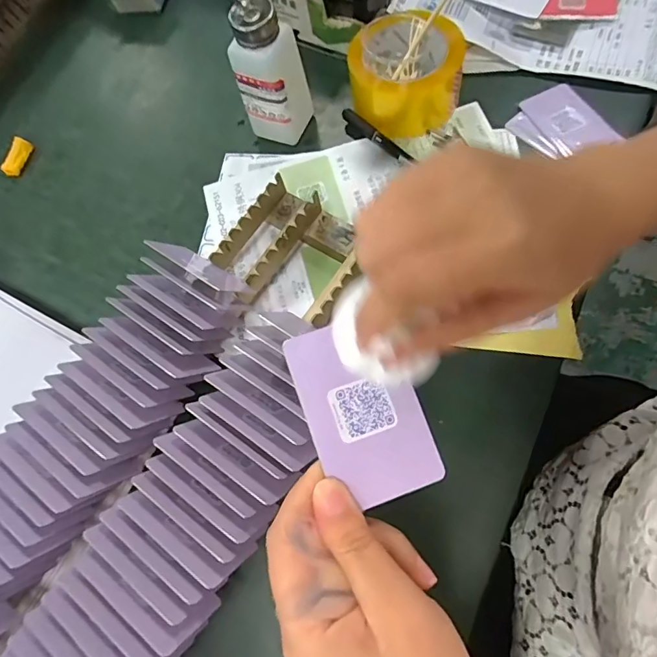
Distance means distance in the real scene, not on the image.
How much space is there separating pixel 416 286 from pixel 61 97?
0.588 meters

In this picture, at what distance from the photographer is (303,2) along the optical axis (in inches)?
18.95

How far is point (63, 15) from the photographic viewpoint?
604 millimetres

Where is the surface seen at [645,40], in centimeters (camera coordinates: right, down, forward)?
(31.5, -28.6, 45.7)

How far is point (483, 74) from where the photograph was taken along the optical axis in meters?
0.484

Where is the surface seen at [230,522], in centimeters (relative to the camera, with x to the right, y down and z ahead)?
(-6.1, 12.2, 28.9)

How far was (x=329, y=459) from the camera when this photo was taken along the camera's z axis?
0.213 metres

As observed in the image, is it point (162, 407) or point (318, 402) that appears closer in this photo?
point (318, 402)

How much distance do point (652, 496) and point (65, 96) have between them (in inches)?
27.12

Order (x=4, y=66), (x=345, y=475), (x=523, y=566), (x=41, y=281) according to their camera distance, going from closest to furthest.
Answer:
(x=345, y=475)
(x=523, y=566)
(x=41, y=281)
(x=4, y=66)

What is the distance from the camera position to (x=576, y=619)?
34.9 centimetres

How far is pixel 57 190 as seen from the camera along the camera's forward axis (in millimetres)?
503

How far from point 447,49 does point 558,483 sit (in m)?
0.417

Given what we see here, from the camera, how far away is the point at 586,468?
40.2 centimetres

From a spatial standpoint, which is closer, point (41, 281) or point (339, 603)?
point (339, 603)

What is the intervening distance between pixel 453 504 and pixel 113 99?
566 mm

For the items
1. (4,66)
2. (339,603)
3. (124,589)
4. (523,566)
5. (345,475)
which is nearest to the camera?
(339,603)

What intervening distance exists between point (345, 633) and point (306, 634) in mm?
16

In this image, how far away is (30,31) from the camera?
0.577m

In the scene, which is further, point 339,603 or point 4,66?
point 4,66

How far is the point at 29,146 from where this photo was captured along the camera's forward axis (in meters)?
0.529

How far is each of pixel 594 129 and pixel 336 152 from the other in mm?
245

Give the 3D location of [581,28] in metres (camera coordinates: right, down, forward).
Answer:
(0.259, -0.307, 0.472)
